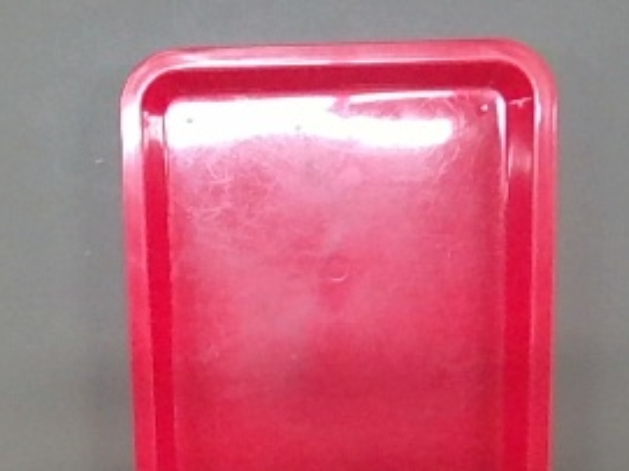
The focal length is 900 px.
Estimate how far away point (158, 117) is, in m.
0.57
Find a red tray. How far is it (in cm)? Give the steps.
Pixel: (337, 205)
Opposite edges: (132, 314), (552, 301)
Size in pixels = √((552 - 132)² + (314 - 301)²) = 420 px
True size ≈ 26.1 cm
Depth = focal length × true size / size in pixels = 900 × 26.1 / 420 = 55.9 cm
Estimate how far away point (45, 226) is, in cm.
59.0
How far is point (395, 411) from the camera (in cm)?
59.7
